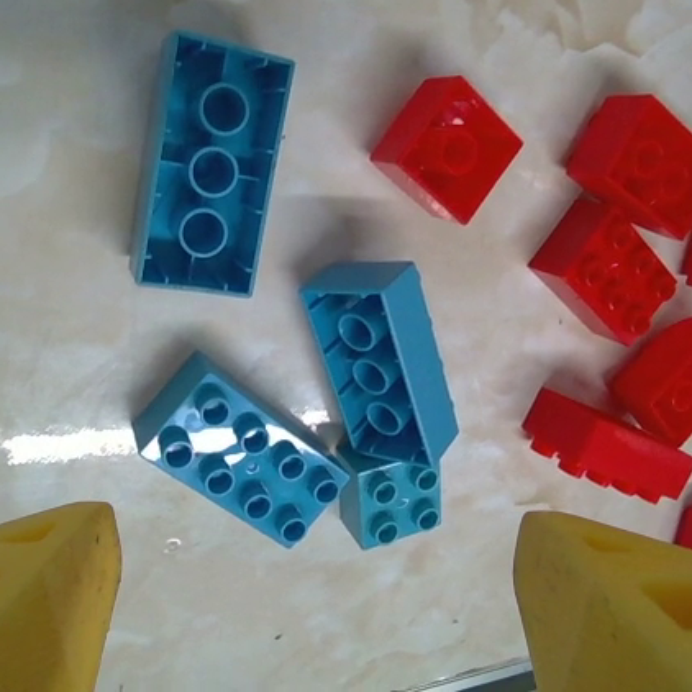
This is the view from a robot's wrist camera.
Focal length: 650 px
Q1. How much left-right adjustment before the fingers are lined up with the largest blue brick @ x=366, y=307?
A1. 14 millimetres to the right

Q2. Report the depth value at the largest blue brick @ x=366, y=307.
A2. approximately 192 millimetres

